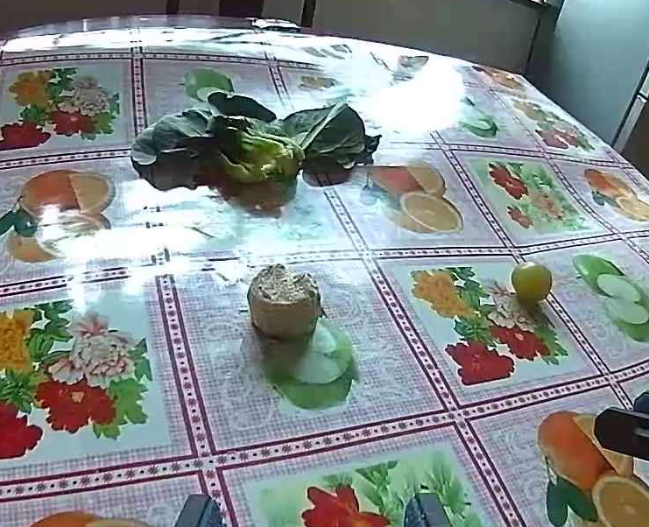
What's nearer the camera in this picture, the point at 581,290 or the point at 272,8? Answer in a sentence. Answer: The point at 581,290 is nearer the lens.
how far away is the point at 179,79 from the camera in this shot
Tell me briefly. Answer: 428 mm or so.
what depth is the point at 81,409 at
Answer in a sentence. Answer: I'd estimate 211 mm.
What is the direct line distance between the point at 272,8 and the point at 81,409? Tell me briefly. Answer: Just about 1417 mm.
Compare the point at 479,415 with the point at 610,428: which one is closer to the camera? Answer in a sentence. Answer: The point at 610,428 is closest.
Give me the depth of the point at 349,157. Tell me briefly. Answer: 409 mm from the camera.
